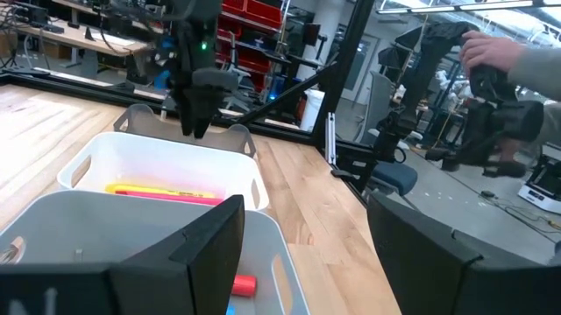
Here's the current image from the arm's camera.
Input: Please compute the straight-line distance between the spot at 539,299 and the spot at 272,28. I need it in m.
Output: Close to 3.973 meters.
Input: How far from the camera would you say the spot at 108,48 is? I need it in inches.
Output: About 66.3 inches from the camera.
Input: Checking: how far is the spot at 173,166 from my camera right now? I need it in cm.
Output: Depth: 38.5 centimeters.
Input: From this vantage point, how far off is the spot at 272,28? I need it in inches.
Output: Close to 142.7 inches.
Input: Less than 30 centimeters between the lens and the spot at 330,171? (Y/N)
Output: N
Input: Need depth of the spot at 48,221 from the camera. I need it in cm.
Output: Close to 22.5 centimeters.
